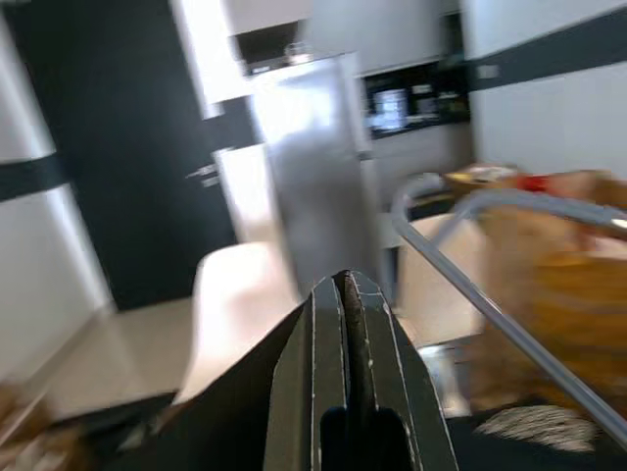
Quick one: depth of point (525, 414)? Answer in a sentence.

Point (525, 414) is at a depth of 38.8 centimeters.

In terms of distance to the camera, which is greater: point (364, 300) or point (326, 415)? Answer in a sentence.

Comparing point (364, 300) with point (326, 415), the object at greater depth is point (364, 300).

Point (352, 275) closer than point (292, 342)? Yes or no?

no

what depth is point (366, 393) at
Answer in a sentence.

In camera coordinates, point (366, 393) has a depth of 6.8 centimeters.

